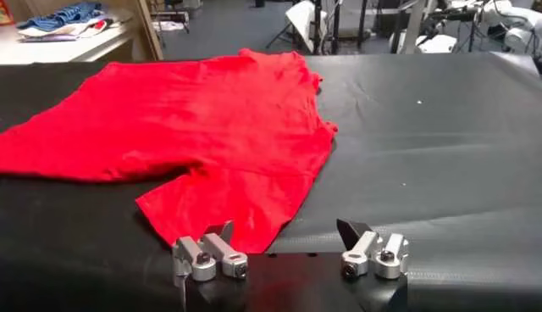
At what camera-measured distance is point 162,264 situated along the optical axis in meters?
0.264

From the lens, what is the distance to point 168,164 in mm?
356

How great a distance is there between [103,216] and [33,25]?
1.032 m

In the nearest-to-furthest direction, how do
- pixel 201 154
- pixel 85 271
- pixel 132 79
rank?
pixel 85 271, pixel 201 154, pixel 132 79

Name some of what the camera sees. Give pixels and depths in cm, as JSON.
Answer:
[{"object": "sleeve", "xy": [233, 203], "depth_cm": 30.6}]

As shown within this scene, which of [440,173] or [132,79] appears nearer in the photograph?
[440,173]

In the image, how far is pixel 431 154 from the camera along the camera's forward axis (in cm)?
37.0

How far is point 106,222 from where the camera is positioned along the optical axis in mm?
306

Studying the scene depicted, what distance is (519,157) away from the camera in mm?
355

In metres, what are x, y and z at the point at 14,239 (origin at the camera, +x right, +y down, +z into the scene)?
(-0.275, 0.083, 0.294)

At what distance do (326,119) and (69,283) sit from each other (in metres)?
0.383

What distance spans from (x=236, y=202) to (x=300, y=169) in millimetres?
90

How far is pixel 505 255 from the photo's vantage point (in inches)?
9.91

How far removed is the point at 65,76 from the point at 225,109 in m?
0.472

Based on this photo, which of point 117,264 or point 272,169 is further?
point 272,169

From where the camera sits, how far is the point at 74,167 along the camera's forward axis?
372 millimetres

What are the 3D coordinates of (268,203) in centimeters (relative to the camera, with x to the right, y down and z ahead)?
(-0.4, 4.6, 30.7)

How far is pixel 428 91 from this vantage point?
511 millimetres
